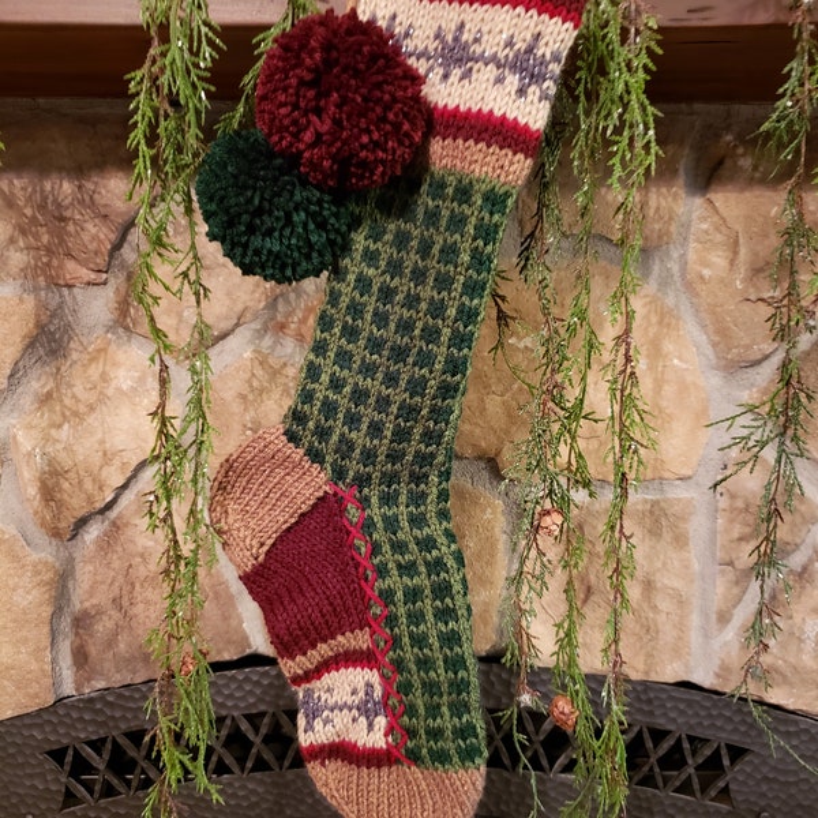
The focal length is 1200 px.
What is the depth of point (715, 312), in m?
1.04
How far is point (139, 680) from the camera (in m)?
1.10
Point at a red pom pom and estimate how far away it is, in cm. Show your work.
Location: (341, 101)
Endpoints: (288, 32), (396, 173)
Apparent span = sqrt((396 - 288)**2 + (173 - 32)**2) = 178 px
Physical span ~ 12.0 cm
Depth = focal length * physical span / apparent span = 1200 * 12.0 / 178 = 80.9 cm
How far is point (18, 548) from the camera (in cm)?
107.6
